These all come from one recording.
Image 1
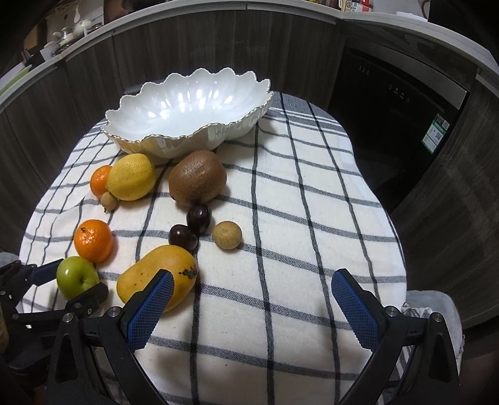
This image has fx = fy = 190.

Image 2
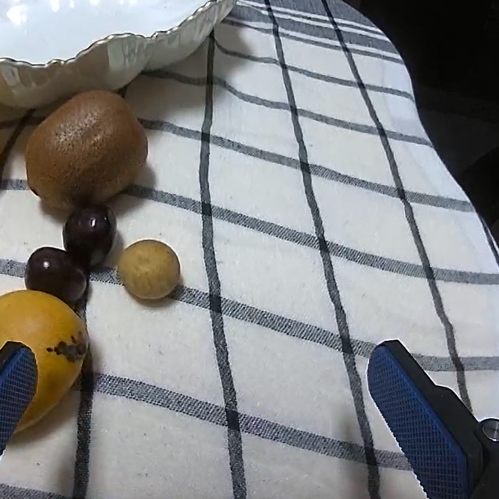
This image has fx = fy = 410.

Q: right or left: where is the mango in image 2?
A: left
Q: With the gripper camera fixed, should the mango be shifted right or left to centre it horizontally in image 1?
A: right
